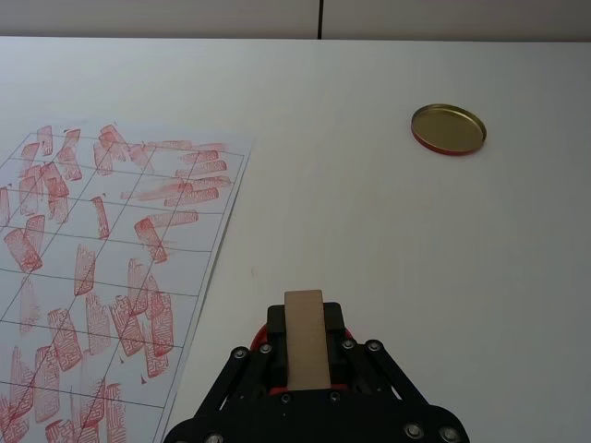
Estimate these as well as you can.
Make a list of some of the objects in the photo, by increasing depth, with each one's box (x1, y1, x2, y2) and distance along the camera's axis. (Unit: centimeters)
1. white paper sheet: [0, 121, 250, 443]; 25.7 cm
2. round metal lid: [411, 103, 487, 156]; 32.1 cm

